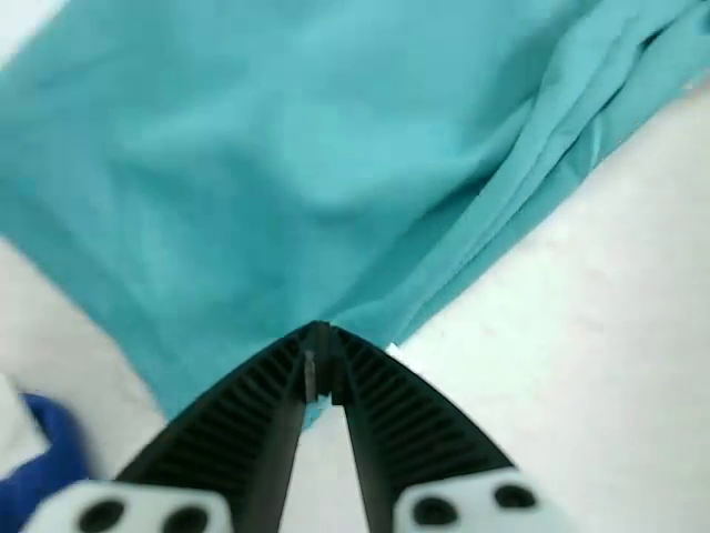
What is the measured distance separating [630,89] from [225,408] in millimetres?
133

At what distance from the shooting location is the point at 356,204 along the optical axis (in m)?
0.15

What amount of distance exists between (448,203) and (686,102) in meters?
0.07

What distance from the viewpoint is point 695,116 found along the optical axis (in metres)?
0.14

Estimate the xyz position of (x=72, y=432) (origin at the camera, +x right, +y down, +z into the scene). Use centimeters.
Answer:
(-9.7, 5.7, 17.3)

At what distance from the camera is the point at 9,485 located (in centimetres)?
16.0

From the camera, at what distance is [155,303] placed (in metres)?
0.17

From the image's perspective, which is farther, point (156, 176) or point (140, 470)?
point (156, 176)

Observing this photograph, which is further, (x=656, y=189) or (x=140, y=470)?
(x=656, y=189)

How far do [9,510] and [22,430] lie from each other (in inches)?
1.00

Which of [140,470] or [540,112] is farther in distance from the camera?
[540,112]

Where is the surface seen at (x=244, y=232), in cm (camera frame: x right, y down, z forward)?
(-3.5, -1.1, 15.9)

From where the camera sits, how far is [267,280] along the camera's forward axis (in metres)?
0.16

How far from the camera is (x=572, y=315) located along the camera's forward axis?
15.8 centimetres

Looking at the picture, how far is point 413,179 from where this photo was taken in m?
0.15

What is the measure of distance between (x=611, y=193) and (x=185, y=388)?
149 mm

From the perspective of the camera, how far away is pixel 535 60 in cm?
14.2

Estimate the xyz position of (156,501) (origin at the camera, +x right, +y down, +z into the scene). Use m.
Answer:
(-0.028, 0.034, 0.072)

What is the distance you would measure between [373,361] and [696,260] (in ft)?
0.36

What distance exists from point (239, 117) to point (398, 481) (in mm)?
112

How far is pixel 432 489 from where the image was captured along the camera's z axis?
75 mm
